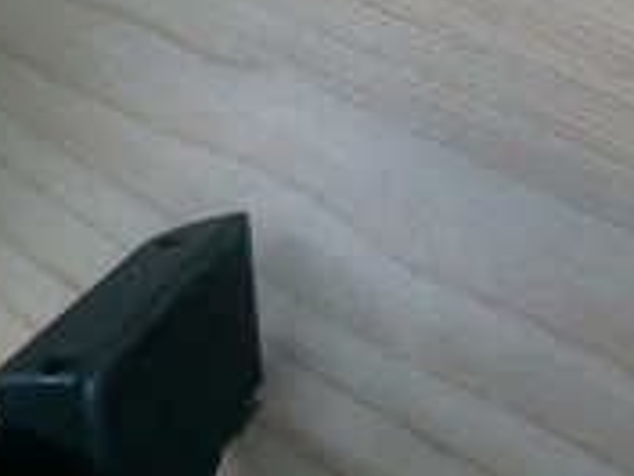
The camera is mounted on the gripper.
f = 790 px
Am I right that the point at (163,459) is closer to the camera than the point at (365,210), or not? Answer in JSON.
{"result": true}
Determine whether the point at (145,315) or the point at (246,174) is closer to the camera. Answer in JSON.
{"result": "point at (145,315)"}
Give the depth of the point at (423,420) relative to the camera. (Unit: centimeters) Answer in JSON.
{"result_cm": 9.9}
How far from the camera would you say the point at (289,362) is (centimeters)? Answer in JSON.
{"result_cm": 10.6}
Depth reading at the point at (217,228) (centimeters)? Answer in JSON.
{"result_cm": 9.0}
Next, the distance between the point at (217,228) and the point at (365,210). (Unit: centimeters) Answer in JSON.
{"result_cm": 3.1}
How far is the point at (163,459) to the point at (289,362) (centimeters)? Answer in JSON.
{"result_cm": 3.3}
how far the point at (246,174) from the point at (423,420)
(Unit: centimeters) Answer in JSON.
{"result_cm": 4.6}
